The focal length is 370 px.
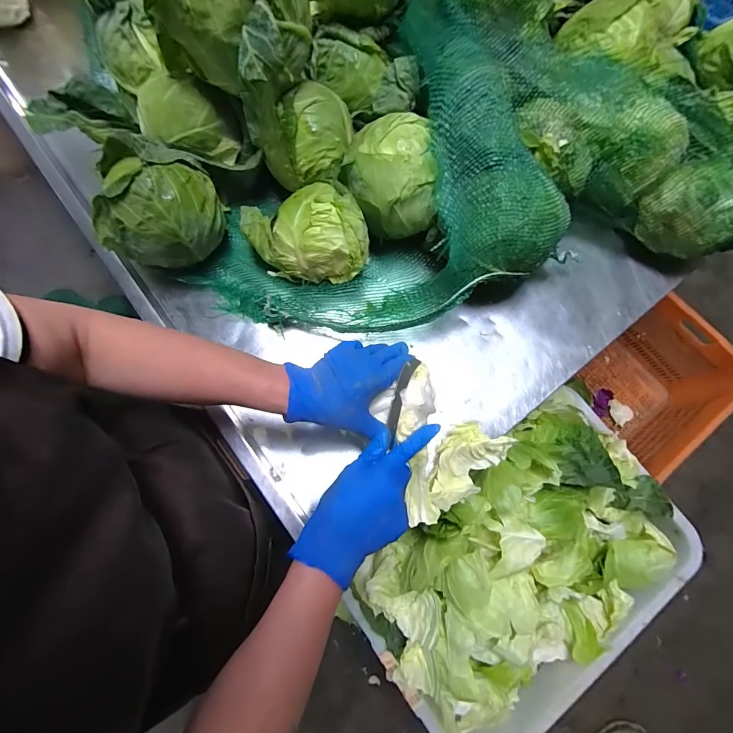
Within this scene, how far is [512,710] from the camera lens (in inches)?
27.46

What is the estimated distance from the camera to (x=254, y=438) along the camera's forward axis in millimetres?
538

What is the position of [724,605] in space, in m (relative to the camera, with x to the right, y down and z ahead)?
(1.290, 0.862, 1.335)

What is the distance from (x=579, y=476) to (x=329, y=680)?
3.718 ft

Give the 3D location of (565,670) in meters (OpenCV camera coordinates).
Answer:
(0.378, 0.577, 0.702)

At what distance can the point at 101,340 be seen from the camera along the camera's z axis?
0.317 m

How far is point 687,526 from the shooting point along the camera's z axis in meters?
0.733

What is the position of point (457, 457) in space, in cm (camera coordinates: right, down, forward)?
(13.0, 13.0, 52.8)

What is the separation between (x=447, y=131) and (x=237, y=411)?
0.466m

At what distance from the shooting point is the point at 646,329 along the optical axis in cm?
134.4

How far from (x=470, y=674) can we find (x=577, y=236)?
75.4 centimetres

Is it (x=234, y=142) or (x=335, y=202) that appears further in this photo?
(x=234, y=142)

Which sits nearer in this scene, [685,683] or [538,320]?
[538,320]

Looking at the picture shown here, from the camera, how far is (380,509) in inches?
14.08

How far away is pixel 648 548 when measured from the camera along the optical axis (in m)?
0.697

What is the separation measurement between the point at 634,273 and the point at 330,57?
0.596 meters

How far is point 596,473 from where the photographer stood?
25.27 inches

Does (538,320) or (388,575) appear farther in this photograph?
(388,575)

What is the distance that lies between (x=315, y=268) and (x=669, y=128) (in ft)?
1.716

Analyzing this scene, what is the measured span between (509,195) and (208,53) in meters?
0.408

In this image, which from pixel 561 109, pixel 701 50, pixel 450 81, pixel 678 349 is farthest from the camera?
pixel 678 349

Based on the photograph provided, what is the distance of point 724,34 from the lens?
605 millimetres

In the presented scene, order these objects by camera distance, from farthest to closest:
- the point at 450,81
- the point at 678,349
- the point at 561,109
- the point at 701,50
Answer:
1. the point at 678,349
2. the point at 701,50
3. the point at 561,109
4. the point at 450,81
